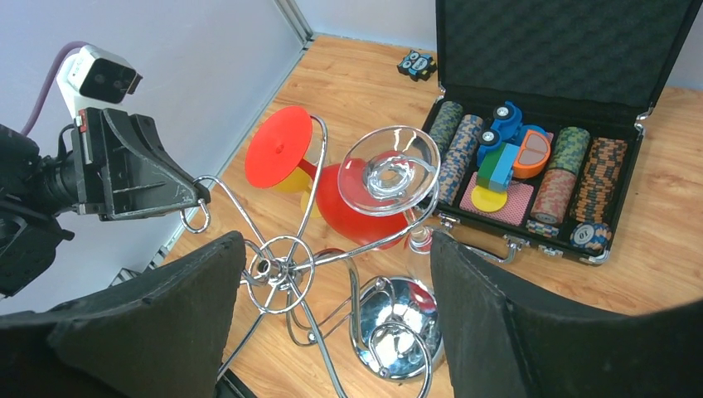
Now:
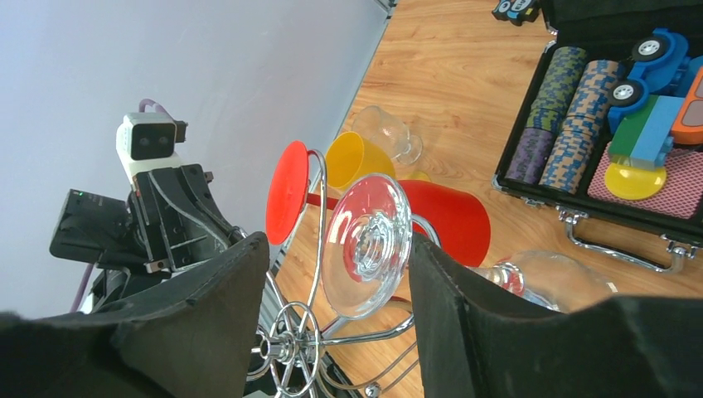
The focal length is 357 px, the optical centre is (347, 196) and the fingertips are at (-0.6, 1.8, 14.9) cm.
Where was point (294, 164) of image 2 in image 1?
[290, 123]
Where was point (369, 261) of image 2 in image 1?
[385, 185]
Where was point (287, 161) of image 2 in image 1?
[279, 119]
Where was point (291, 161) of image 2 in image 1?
[285, 120]
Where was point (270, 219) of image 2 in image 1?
[251, 172]
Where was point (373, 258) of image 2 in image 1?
[390, 184]
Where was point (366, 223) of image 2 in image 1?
[385, 159]
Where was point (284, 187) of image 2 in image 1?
[273, 142]
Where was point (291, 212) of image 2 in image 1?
[281, 166]
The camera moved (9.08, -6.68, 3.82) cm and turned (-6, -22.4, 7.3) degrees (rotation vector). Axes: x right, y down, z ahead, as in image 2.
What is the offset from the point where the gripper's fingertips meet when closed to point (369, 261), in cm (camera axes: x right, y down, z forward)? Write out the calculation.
Match in image 1: (385, 185)
Lens distortion: small
Corrected for the turn = (385, 185) rotated by (6, 22.4, -7.3) degrees = (537, 128)
Disparity in x = 537 - 369 = 168 px
Pixels from centre = 537 - 347 = 190 px
Depth = (focal length · move right - pixels from centre · move ahead) / disparity = (357 · 9.08 - 190 · 3.82) / 168 = (3241.56 - 725.8) / 168 = 2515.76 / 168 = 15.0 cm
Right of the camera = (x - centre x) · depth / focal length = (369 - 347) · 15.0 / 357 = 0.9 cm
Down from the camera = (y - centre y) · depth / focal length = (261 - 196) · 15.0 / 357 = 2.7 cm
From the fingertips = (right, down, depth) - fingertips = (0.9, 2.7, 15.0) - (-0.6, 1.8, 14.9) = (1.5, 0.9, 0.1) cm
Would closing now pinch that exact spot? yes
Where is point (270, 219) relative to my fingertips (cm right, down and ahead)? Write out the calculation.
Match in image 1: (251, 172)
Lens distortion: small
Corrected for the turn = (251, 172) rotated by (6, 22.4, -7.3) degrees = (388, 138)
Disparity in x = 388 - 270 = 118 px
Pixels from centre = 388 - 347 = 41 px
Depth = (focal length · move right - pixels from centre · move ahead) / disparity = (357 · 9.08 - 41 · 3.82) / 118 = (3241.56 - 156.62) / 118 = 3084.94 / 118 = 26.1 cm
Right of the camera = (x - centre x) · depth / focal length = (270 - 347) · 26.1 / 357 = -5.6 cm
Down from the camera = (y - centre y) · depth / focal length = (219 - 196) · 26.1 / 357 = 1.7 cm
From the fingertips = (right, down, depth) - fingertips = (-5.6, 1.7, 26.1) - (-0.6, 1.8, 14.9) = (-5.0, -0.1, 11.2) cm
Would closing now pinch that exact spot? no
